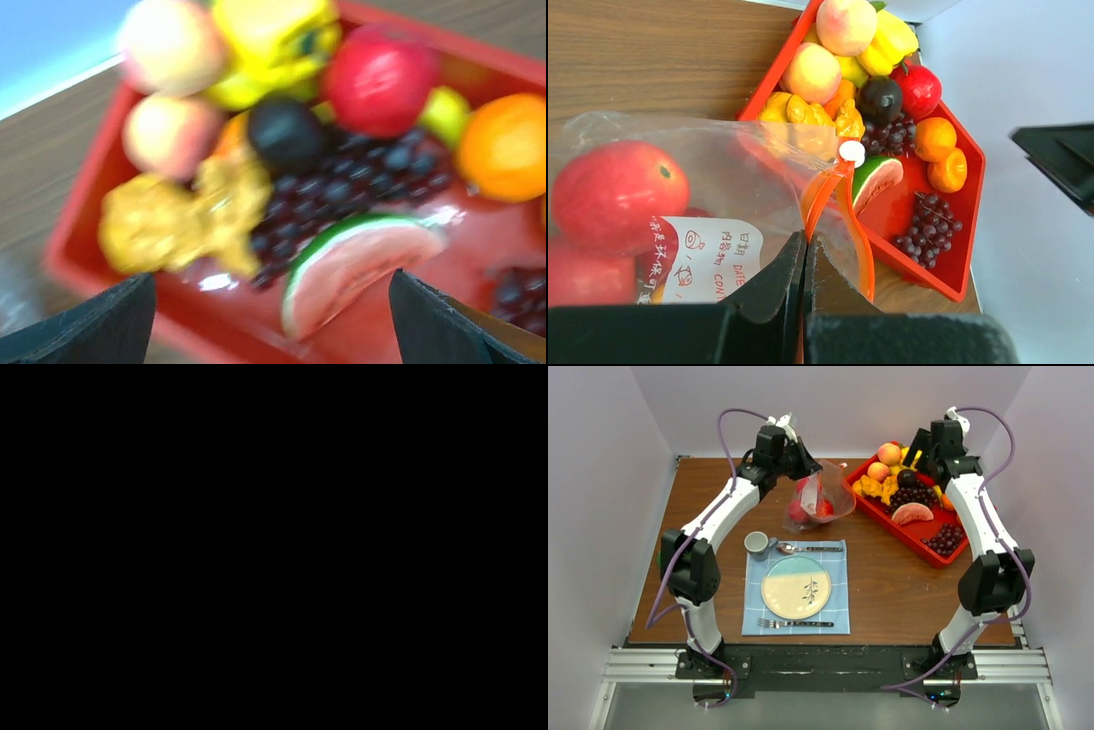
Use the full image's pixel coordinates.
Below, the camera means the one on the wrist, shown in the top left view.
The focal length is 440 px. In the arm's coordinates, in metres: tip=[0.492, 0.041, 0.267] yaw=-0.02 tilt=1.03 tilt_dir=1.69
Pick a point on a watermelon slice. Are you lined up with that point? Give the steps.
Watermelon slice: at (355, 266)
Going straight down, the gripper lands at: (332, 285)
Offset right in the picture ~ 0.019 m
Offset up in the picture ~ 0.015 m
Picture right, in the arm's axes = (cos(yaw), sin(yaw)) = (cos(-0.02), sin(-0.02)) = (1.000, -0.020)
Picture up, in the arm's axes = (-sin(yaw), cos(yaw)) = (0.020, 1.000)
Move = offset right * picture right + offset up * picture up = 0.019 * (1.000, -0.020) + 0.015 * (0.020, 1.000) = (0.019, 0.015) m
New position = tip + move = (0.492, 0.041) + (0.019, 0.015) = (0.511, 0.056) m
Distance to move = sqrt(0.019**2 + 0.015**2) = 0.024 m
Lined up (within 0.02 m)? 0.024 >= 0.02, so no
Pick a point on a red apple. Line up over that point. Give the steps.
Red apple: at (382, 78)
Going straight down, the gripper lands at: (332, 285)
Offset right in the picture ~ 0.043 m
Offset up in the picture ~ 0.132 m
Picture right, in the arm's axes = (cos(yaw), sin(yaw)) = (cos(-0.02), sin(-0.02)) = (1.000, -0.020)
Picture up, in the arm's axes = (-sin(yaw), cos(yaw)) = (0.020, 1.000)
Move = offset right * picture right + offset up * picture up = 0.043 * (1.000, -0.020) + 0.132 * (0.020, 1.000) = (0.046, 0.131) m
New position = tip + move = (0.492, 0.041) + (0.046, 0.131) = (0.538, 0.172) m
Distance to move = sqrt(0.046**2 + 0.131**2) = 0.139 m
Lined up already (within 0.02 m)? 0.139 >= 0.02, so no
